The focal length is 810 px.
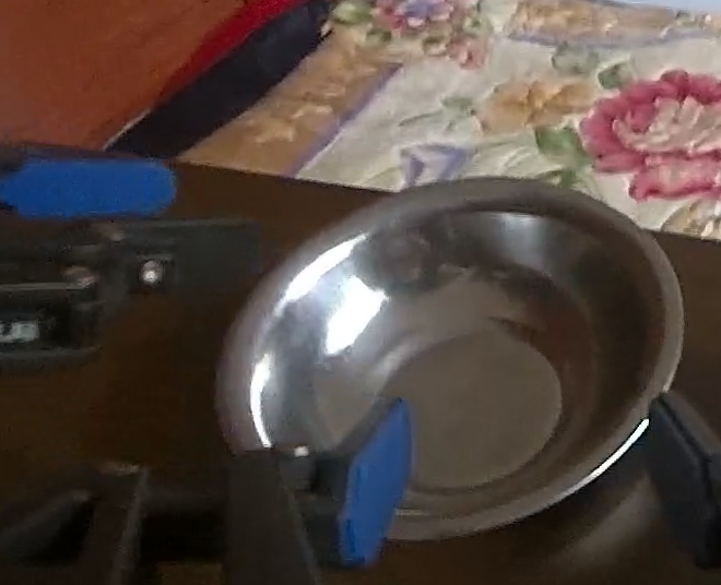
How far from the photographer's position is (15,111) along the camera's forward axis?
97.1 centimetres

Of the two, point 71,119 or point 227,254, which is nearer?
point 227,254

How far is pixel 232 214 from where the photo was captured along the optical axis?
1.200ft

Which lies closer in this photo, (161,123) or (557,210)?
(557,210)

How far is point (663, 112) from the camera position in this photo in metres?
0.934

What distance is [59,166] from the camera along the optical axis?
0.229m

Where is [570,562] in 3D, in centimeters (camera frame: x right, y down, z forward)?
(5.2, 7.2, 20.0)

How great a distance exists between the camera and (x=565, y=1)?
1228mm

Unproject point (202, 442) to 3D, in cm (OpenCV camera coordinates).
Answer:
(-5.5, 5.1, 27.1)

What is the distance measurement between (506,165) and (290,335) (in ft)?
2.476

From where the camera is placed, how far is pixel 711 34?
104.8 cm

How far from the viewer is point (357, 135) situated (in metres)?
1.028

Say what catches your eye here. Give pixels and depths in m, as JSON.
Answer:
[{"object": "shallow steel dish", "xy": [449, 335], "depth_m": 0.232}]

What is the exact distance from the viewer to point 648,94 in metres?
0.975

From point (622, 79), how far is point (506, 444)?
926 mm

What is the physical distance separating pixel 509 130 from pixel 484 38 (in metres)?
0.257

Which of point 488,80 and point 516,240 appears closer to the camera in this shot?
point 516,240

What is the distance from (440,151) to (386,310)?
767 millimetres
